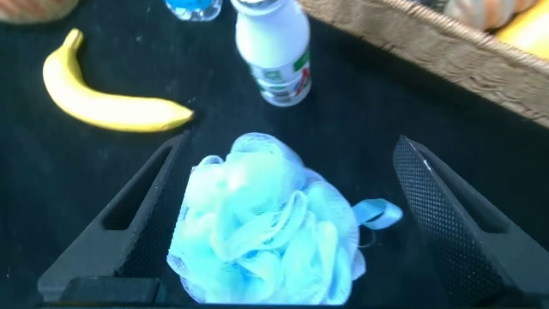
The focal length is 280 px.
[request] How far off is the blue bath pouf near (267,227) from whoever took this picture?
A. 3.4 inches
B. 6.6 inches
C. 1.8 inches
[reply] B. 6.6 inches
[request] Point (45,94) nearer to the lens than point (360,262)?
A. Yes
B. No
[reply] B. No
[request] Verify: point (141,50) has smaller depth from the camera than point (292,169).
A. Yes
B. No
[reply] B. No
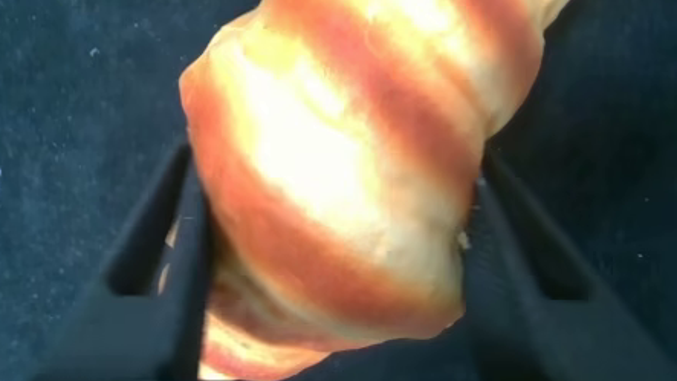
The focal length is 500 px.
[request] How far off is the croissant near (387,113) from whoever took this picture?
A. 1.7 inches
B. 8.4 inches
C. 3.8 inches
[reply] C. 3.8 inches
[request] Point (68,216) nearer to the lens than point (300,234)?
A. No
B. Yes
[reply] A. No
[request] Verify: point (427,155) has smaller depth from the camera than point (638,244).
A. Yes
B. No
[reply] A. Yes
